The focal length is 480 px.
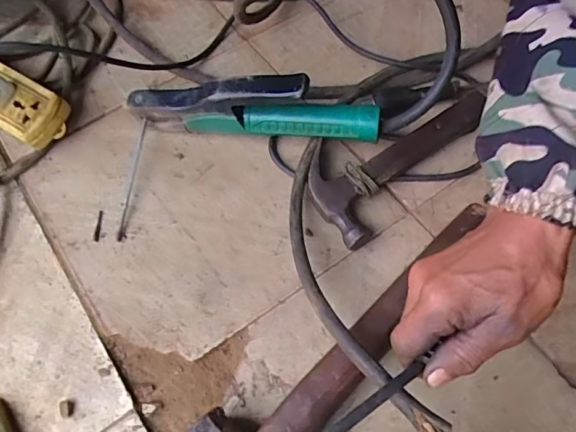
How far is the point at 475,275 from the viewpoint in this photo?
0.940 ft

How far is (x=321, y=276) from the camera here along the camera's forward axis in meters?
0.447

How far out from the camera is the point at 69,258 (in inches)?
18.66

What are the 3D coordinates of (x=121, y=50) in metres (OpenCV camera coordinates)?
(-0.205, -0.204, 0.606)

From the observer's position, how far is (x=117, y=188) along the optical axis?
508 mm

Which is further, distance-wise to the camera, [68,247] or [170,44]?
[170,44]

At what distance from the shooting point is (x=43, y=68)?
566 mm

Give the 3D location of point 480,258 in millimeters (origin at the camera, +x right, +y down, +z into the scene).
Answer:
(119, 26, 295)

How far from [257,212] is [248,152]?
0.072m

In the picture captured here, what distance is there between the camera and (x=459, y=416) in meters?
0.388

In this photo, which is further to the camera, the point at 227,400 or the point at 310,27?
the point at 310,27

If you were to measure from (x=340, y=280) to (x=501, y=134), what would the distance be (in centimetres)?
19.8

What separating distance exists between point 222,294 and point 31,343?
17.4cm

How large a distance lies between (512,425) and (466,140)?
27.3 cm

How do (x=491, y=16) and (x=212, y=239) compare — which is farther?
(x=491, y=16)

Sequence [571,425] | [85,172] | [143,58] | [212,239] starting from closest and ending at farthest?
[571,425] < [212,239] < [85,172] < [143,58]

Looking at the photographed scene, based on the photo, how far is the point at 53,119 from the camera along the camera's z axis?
514 mm

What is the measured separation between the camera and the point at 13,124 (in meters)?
0.509

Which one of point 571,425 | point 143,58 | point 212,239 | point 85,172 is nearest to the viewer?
point 571,425

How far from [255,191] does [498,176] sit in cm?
24.3

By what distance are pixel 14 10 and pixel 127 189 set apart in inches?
13.27

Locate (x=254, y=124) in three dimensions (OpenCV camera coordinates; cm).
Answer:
(-3.4, -9.3, 48.9)

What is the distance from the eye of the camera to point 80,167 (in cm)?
52.7
